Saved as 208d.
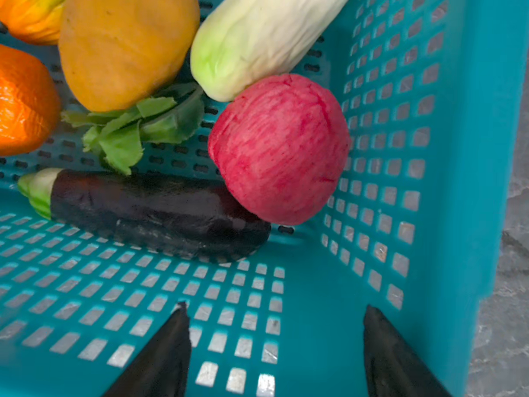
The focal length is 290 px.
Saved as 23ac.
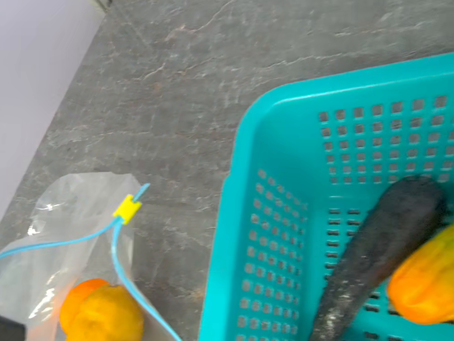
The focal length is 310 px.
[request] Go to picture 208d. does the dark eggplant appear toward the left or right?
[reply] left
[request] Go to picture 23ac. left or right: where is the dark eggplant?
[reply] right
